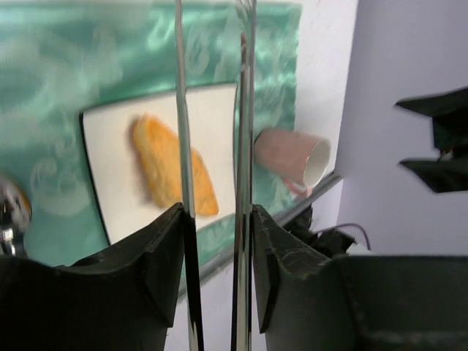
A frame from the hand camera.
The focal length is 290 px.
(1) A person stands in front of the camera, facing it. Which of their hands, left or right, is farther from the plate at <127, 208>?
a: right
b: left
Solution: b
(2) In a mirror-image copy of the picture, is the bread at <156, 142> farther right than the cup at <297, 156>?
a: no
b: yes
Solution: b
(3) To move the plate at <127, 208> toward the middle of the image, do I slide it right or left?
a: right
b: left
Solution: a
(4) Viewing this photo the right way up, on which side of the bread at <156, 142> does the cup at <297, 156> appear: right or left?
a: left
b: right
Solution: b
